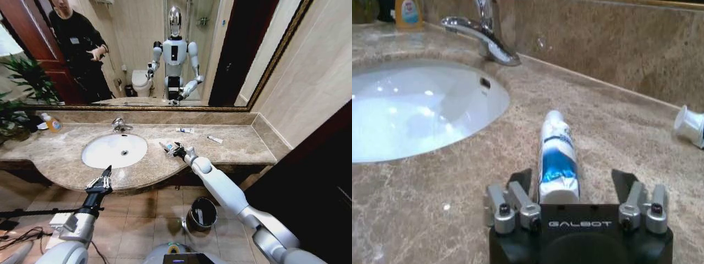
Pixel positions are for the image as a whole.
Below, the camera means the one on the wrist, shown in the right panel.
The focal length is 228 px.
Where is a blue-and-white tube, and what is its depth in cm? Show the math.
Pixel: (556, 154)
Edge pixels: (539, 156), (575, 156)
Size in pixels = 575 − 539 = 36 px
Physical size ≈ 3.3 cm
Distance from the camera = focal length × physical size ÷ size in pixels = 228 × 3.3 ÷ 36 = 20.9 cm
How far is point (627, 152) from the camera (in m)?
0.277
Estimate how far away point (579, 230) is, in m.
0.119
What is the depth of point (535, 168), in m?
0.254
